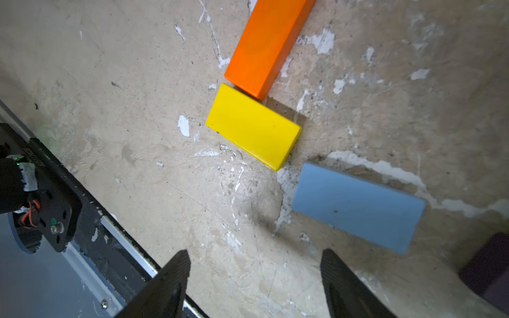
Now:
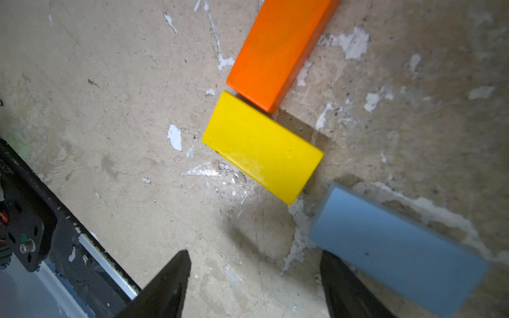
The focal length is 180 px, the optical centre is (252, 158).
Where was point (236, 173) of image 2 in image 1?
[234, 152]
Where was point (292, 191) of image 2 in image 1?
[277, 158]
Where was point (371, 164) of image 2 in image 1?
[341, 136]
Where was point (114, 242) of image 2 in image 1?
[132, 221]
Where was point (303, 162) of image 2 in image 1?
[285, 135]
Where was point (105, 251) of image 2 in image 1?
[123, 230]
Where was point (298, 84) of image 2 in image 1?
[282, 76]
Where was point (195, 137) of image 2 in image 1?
[200, 124]
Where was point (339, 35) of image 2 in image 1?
[312, 35]
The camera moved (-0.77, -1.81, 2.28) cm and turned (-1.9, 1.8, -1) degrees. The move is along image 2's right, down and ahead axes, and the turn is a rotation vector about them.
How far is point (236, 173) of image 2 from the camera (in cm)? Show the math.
In image 1: (234, 152)
Lens distortion: small
Corrected for the turn = (234, 152) rotated by (1.9, -1.8, 1) degrees = (228, 146)
Disparity in y = 146 − 173 = -27 px
Pixels from centre = 146 − 158 = -12 px
Depth = (focal length × move down − pixels from centre × move ahead) / disparity = (180 × (-1.81) − (-12) × 2.28) / (-27) = (-325.8 − (-27.36)) / (-27) = -298.44 / (-27) = 11.1 cm
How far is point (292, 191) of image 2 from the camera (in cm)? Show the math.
In image 1: (277, 158)
Lens distortion: small
Corrected for the turn = (277, 158) rotated by (1.9, -1.8, 1) degrees = (271, 152)
Disparity in y = 152 − 191 = -39 px
Pixels from centre = 152 − 158 = -6 px
Depth = (focal length × move down − pixels from centre × move ahead) / disparity = (180 × (-1.81) − (-6) × 2.28) / (-39) = (-325.8 − (-13.68)) / (-39) = -312.12 / (-39) = 8.0 cm
